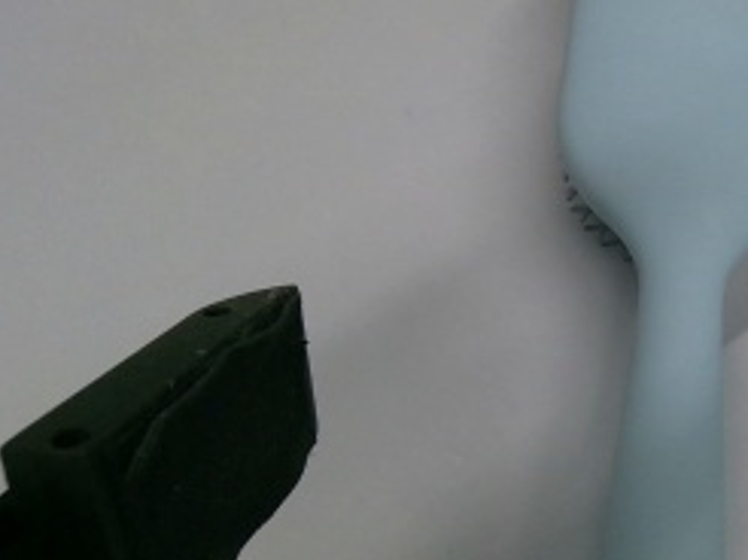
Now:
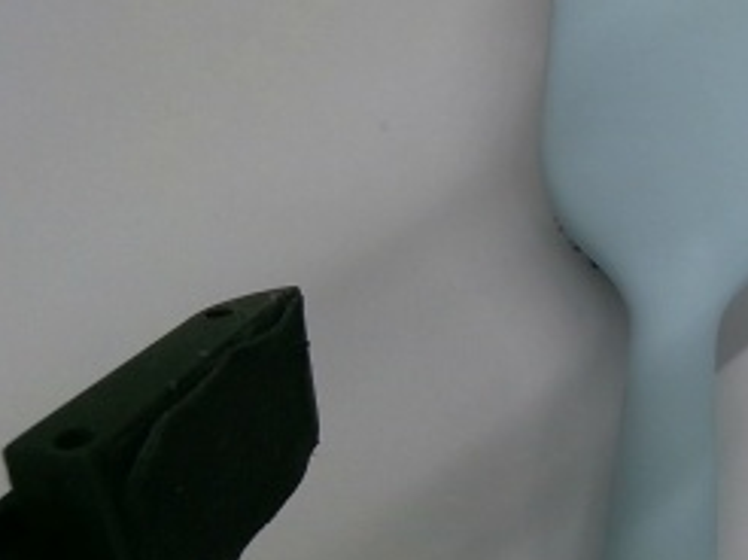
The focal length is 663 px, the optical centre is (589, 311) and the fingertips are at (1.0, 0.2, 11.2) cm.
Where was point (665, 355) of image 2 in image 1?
[672, 310]
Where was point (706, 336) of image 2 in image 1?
[713, 296]
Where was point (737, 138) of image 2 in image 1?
[744, 113]
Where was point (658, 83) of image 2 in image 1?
[671, 61]
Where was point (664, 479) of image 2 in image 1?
[668, 443]
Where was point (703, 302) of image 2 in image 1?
[711, 262]
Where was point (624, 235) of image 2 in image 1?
[636, 196]
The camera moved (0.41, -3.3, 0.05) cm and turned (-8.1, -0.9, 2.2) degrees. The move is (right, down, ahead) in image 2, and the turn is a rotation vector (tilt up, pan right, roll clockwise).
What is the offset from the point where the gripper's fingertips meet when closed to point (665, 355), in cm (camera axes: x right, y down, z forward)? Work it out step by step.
Same point in image 1: (672, 310)
Lens distortion: small
Corrected for the turn = (672, 310) rotated by (8.1, 0.9, -2.2) degrees = (682, 212)
Disparity in y = 212 − 355 = -143 px
Pixels from centre = 212 − 311 = -99 px
Depth = (focal length × move down − pixels from centre × move ahead) ÷ disparity = (663 × (-3.3) − (-99) × 0.05) ÷ (-143) = (-2187.9 − (-4.95)) ÷ (-143) = -2182.95 ÷ (-143) = 15.3 cm
Right of the camera = (x − centre x) × depth ÷ focal length = (665 − 589) × 15.3 ÷ 663 = 1.8 cm
Down from the camera = (y − centre y) × depth ÷ focal length = (355 − 311) × 15.3 ÷ 663 = 1.0 cm
Offset = (right, down, depth) − fingertips = (1.8, 1.0, 15.3) − (1.0, 0.2, 11.2) = (0.8, 0.8, 4.1) cm
Between the fingers? no
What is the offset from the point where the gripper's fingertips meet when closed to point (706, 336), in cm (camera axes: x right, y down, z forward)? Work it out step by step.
Same point in image 1: (713, 296)
Lens distortion: small
Corrected for the turn = (713, 296) rotated by (8.1, 0.9, -2.2) degrees = (723, 196)
Disparity in y = 196 − 336 = -140 px
Pixels from centre = 196 − 311 = -115 px
Depth = (focal length × move down − pixels from centre × move ahead) ÷ disparity = (663 × (-3.3) − (-115) × 0.05) ÷ (-140) = (-2187.9 − (-5.75)) ÷ (-140) = -2182.15 ÷ (-140) = 15.6 cm
Right of the camera = (x − centre x) × depth ÷ focal length = (706 − 589) × 15.6 ÷ 663 = 2.8 cm
Down from the camera = (y − centre y) × depth ÷ focal length = (336 − 311) × 15.6 ÷ 663 = 0.6 cm
Offset = (right, down, depth) − fingertips = (2.8, 0.6, 15.6) − (1.0, 0.2, 11.2) = (1.8, 0.4, 4.4) cm
Between the fingers? no
